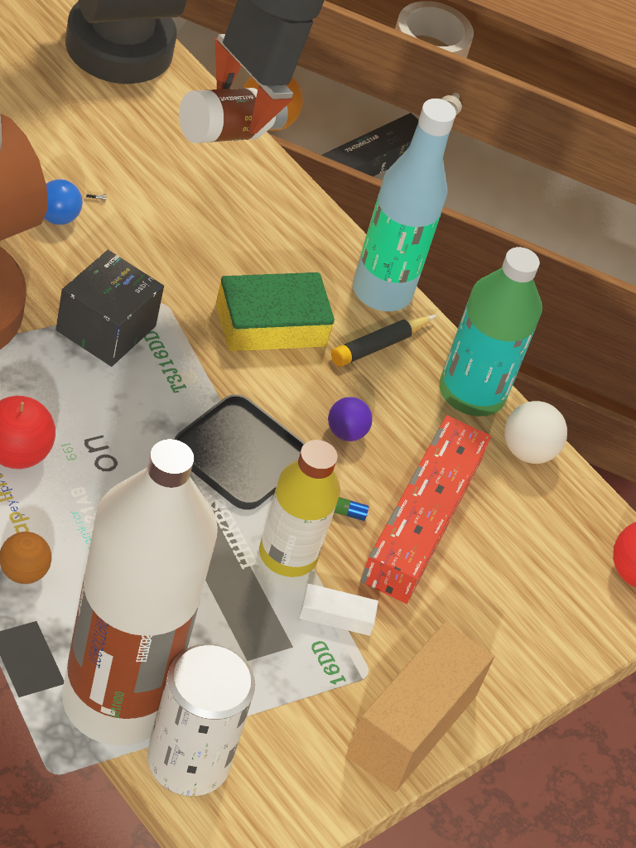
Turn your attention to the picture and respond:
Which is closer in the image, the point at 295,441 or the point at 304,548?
the point at 304,548

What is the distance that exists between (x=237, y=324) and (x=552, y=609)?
0.383 m

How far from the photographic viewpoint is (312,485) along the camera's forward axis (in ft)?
5.728

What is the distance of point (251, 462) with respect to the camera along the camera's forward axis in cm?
189.3

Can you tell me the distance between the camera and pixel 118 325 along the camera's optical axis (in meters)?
1.894

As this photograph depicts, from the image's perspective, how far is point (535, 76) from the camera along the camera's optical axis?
279.0 cm

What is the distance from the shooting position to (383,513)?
189.1 cm

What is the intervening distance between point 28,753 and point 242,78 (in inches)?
36.68

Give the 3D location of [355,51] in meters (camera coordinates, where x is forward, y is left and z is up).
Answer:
(2.666, -0.047, 0.461)

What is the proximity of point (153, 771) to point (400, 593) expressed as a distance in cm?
28.1

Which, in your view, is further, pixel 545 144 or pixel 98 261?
pixel 545 144

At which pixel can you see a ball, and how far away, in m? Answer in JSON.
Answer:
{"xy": [536, 432], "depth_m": 1.920}

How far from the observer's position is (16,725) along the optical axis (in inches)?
102.18

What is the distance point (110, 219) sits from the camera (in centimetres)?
205.5

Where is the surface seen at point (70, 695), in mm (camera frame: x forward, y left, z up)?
(1676, 193, -211)

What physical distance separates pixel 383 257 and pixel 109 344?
272 millimetres

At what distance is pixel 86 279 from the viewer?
192.1cm

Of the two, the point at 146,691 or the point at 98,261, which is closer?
the point at 146,691
